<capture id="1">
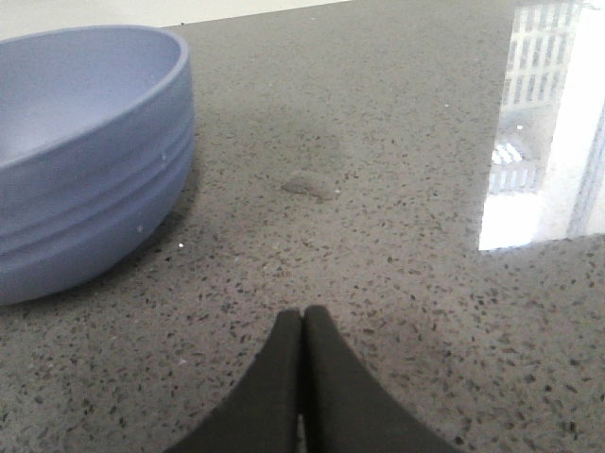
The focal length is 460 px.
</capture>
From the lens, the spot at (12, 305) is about 18.4 centimetres away.
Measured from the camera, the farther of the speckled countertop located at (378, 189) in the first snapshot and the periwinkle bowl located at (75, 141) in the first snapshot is the speckled countertop.
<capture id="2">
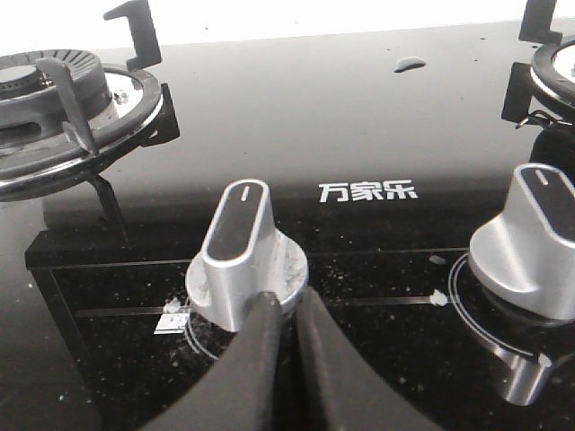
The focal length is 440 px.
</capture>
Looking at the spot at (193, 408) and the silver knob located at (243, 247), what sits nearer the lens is the spot at (193, 408).
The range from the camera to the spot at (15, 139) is 26.5 centimetres.
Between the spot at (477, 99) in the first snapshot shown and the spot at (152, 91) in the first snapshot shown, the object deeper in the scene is the spot at (477, 99) in the first snapshot shown.
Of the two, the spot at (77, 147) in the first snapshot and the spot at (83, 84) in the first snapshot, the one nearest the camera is the spot at (77, 147) in the first snapshot.
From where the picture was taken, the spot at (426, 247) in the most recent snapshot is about 18.6 centimetres away.
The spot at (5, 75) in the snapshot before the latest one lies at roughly 25.1 centimetres from the camera.
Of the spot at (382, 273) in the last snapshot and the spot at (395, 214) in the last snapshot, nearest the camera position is the spot at (382, 273) in the last snapshot.
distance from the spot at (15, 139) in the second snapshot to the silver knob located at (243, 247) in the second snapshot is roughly 20.1 centimetres
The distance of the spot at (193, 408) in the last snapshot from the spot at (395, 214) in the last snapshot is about 15.9 centimetres.
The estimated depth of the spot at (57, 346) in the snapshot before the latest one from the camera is 16.5 centimetres.
